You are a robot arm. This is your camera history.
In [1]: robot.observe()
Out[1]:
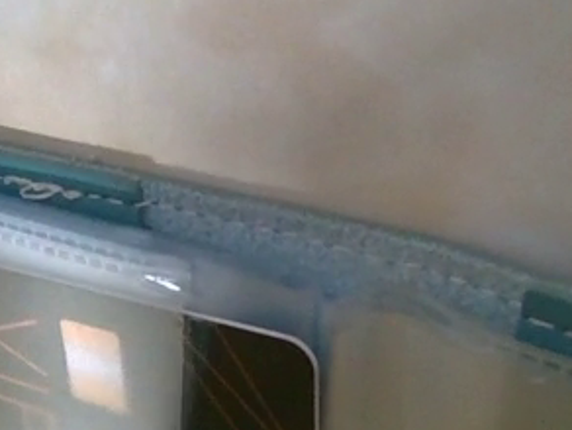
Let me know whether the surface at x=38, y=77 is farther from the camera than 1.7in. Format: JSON {"estimate": true}
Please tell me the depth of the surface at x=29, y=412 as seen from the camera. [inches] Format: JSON {"estimate_in": 4.0}
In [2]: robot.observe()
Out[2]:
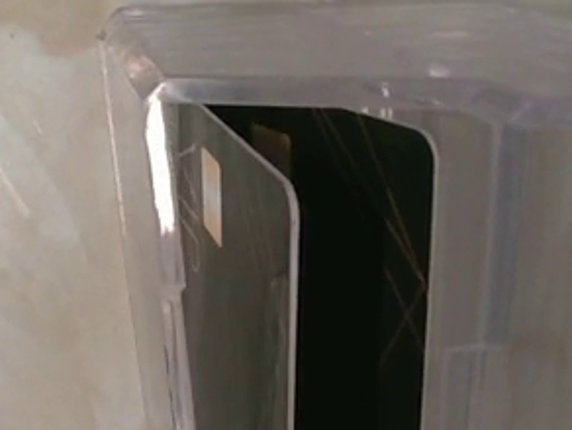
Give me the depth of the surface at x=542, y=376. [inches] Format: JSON {"estimate_in": 5.5}
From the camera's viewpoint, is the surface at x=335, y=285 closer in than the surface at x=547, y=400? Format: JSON {"estimate": true}
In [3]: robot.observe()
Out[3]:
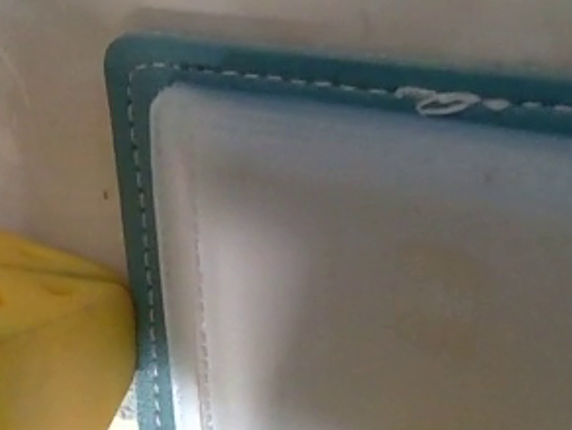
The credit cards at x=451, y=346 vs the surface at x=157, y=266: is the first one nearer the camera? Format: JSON {"estimate": true}
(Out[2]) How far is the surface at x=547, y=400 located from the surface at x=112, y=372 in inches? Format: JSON {"estimate_in": 3.2}
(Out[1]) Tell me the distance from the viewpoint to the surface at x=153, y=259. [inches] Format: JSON {"estimate_in": 3.3}
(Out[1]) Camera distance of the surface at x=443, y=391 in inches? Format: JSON {"estimate_in": 3.0}
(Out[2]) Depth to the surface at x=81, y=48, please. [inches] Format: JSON {"estimate_in": 4.8}
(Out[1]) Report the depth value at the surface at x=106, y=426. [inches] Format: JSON {"estimate_in": 3.8}
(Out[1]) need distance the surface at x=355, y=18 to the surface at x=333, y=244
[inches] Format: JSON {"estimate_in": 0.8}
